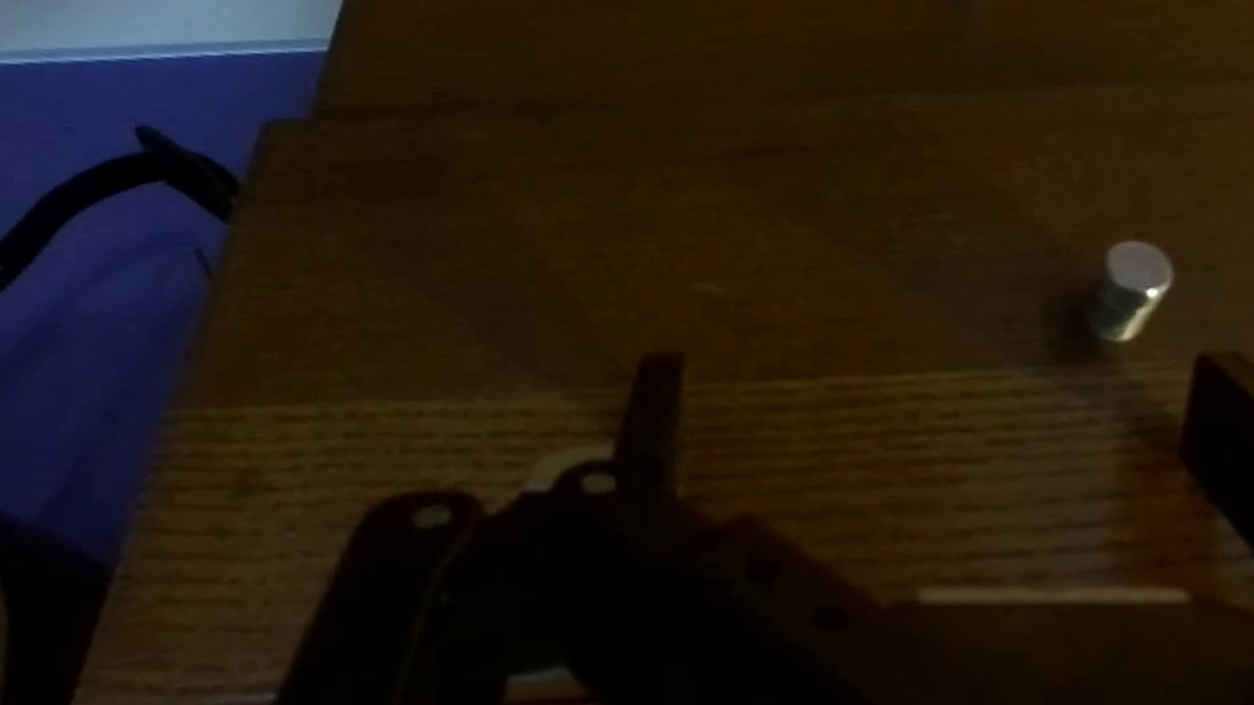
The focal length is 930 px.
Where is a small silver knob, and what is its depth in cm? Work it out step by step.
Location: (1139, 274)
Opposite edges: (1114, 340), (1148, 244)
Span in the image = √((1148 - 1114)² + (340 - 244)²) = 102 px
Real span ≈ 1.9 cm
Distance = focal length × real span / span in the image = 930 × 1.9 / 102 = 17.3 cm
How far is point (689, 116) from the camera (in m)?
0.213
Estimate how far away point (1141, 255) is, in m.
0.168
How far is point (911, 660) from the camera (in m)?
0.076
